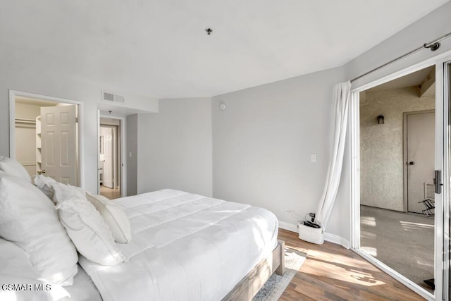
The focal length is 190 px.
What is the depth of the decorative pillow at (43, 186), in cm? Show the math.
Endpoints: (34, 177), (54, 196)
Physical size ~ 20.5 cm
Size in the image = sqrt((54 - 34)**2 + (196 - 177)**2) = 28 px
Depth = focal length * physical size / size in the image = 190 * 20.5 / 28 = 139.1 cm
